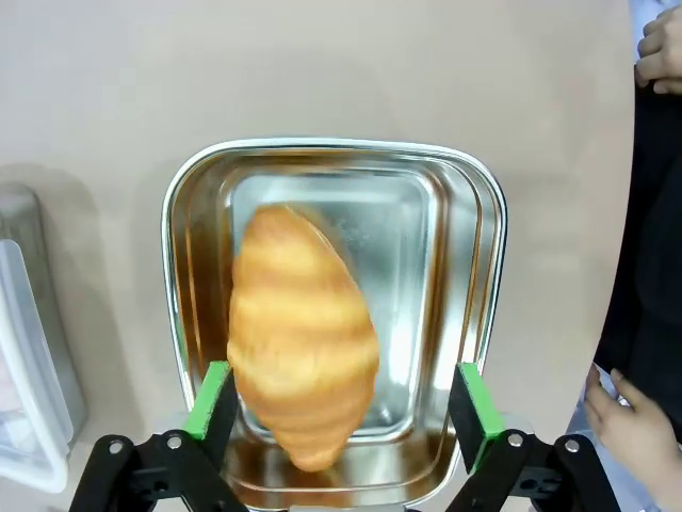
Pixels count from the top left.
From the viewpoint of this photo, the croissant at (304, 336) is 5.5 inches away.
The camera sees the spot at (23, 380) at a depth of 5.5 inches.
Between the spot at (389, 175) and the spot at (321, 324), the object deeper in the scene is the spot at (389, 175).
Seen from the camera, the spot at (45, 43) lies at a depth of 5.6 inches.
